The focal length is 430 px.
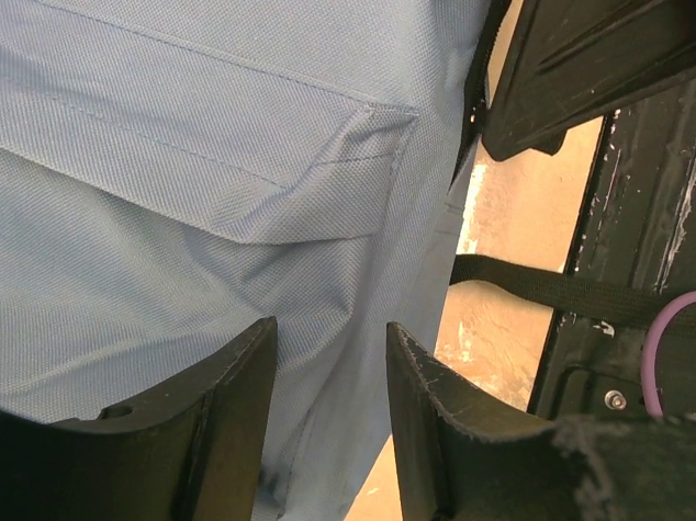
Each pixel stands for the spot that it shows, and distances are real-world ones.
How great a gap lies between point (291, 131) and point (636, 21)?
0.115 meters

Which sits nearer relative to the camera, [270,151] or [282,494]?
[270,151]

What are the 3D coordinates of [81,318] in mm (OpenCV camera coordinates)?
(-89, 19, 142)

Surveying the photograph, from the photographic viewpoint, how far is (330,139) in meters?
0.140

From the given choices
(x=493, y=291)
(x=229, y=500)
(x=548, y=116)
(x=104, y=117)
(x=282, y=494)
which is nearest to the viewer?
(x=229, y=500)

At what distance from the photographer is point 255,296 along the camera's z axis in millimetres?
144

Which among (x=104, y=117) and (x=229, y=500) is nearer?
(x=229, y=500)

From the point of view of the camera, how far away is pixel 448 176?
0.576 ft

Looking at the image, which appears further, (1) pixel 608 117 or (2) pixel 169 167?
(1) pixel 608 117

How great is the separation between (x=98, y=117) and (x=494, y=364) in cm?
27.5

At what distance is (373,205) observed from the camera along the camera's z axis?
0.148 meters

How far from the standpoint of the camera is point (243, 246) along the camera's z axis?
135mm

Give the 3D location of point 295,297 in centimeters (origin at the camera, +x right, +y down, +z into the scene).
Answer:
(-1.8, 1.3, 14.7)

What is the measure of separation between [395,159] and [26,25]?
4.87 inches

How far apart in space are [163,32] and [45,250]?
81 mm

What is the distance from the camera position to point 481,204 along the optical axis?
0.303m

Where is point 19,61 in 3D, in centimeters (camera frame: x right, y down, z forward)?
(-10.2, -6.1, 13.3)

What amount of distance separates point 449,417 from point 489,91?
0.487 ft

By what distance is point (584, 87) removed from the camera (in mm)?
148

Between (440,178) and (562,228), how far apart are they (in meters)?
0.175

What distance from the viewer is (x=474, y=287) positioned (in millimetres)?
302

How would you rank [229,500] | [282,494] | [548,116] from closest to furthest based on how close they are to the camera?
[229,500] → [548,116] → [282,494]

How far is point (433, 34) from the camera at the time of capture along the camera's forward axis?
0.150m
